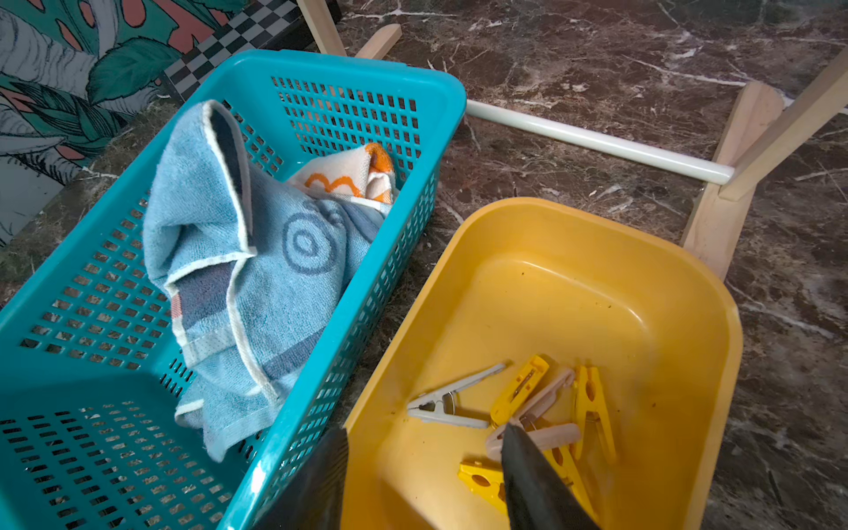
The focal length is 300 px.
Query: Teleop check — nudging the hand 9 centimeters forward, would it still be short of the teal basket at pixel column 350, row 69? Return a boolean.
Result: True
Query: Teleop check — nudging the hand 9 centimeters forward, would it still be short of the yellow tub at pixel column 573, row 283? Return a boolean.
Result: True
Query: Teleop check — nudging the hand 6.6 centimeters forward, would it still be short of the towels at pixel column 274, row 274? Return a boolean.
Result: True
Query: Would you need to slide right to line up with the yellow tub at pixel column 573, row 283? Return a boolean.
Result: True
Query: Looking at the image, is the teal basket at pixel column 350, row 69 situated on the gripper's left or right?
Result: Left
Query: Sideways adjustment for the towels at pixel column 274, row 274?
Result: 10.0 centimeters left
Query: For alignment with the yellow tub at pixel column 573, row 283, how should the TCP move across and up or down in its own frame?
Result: 11.8 centimeters right, then 2.3 centimeters down
